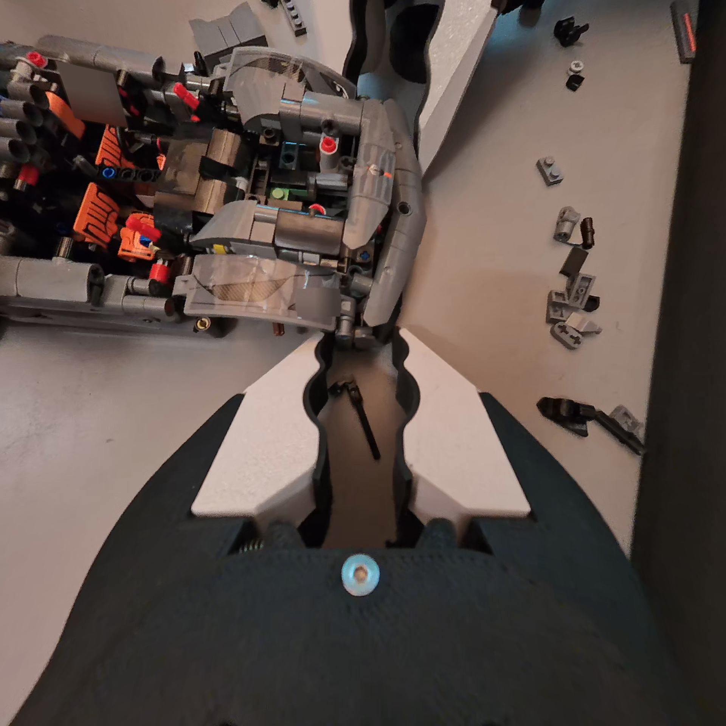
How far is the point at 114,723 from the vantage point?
3.6cm

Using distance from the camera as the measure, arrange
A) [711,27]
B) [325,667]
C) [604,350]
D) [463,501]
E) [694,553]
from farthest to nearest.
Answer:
[711,27] > [604,350] > [694,553] > [463,501] > [325,667]

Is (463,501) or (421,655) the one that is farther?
(463,501)

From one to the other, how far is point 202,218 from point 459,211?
12.9 centimetres

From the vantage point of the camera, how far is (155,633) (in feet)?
0.141

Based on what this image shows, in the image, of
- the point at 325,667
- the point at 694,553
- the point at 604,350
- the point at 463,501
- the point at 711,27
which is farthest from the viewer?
the point at 711,27

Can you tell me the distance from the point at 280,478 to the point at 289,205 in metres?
0.110

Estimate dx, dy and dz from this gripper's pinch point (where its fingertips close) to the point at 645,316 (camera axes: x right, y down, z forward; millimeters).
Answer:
(141, -8, 1)

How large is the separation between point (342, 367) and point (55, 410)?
14.3 centimetres

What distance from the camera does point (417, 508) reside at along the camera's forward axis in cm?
7.1

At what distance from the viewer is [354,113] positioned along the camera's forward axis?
0.126 metres

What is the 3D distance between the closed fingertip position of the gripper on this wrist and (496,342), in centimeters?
6.7

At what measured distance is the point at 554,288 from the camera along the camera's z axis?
0.157 m

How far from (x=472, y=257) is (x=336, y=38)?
0.381 ft

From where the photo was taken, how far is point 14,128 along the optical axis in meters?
0.106

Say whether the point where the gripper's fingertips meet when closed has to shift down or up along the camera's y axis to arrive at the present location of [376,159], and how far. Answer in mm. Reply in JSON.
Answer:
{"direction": "up", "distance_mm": 66}

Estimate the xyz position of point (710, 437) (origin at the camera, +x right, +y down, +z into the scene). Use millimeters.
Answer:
(141, 30, 123)

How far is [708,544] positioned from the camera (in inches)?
4.49

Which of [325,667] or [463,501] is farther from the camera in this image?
[463,501]

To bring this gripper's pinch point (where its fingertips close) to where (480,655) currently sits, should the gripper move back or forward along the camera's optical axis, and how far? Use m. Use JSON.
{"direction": "back", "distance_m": 0.111}

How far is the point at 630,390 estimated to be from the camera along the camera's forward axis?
0.145 metres

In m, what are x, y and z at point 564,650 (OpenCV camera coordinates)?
(0.027, 0.039, 0.041)

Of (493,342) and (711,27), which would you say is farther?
(711,27)

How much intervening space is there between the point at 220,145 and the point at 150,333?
9.6cm

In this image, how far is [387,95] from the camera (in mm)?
187

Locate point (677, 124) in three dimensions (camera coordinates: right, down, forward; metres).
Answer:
(0.182, -0.138, 0.176)

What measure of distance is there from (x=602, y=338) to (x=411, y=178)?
121 mm
